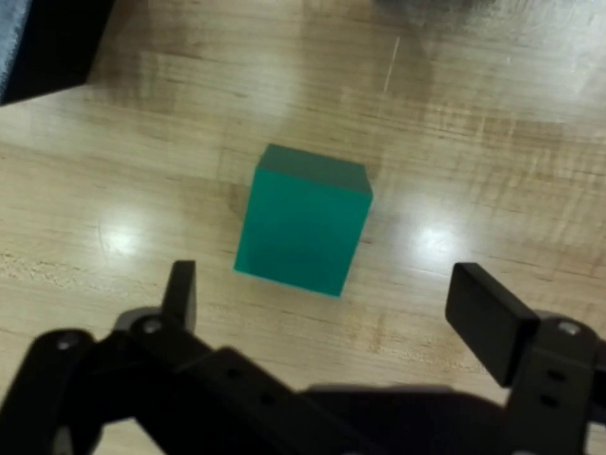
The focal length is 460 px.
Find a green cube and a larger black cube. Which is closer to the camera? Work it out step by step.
Green cube: at (312, 193), depth: about 16.6 cm
Larger black cube: at (12, 48), depth: about 14.1 cm
Depths: 14.1 < 16.6
Answer: larger black cube
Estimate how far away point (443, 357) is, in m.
0.245
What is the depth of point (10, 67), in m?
0.144
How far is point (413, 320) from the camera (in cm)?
23.9
